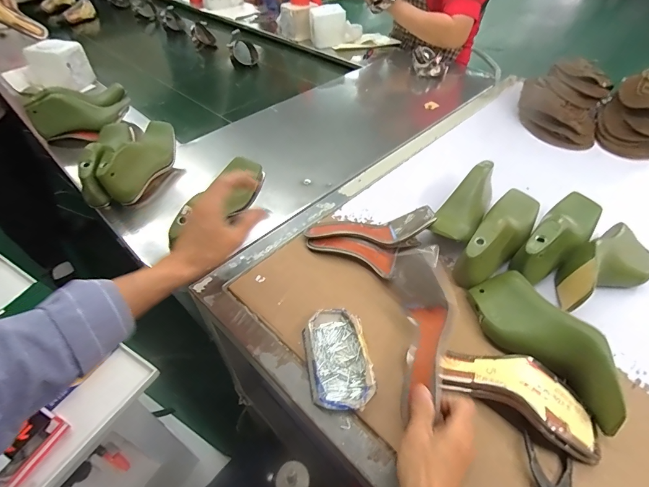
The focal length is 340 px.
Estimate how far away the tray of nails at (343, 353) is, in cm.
45.4
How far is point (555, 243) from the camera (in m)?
0.527
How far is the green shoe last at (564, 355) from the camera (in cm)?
44.1
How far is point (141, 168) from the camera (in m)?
0.686
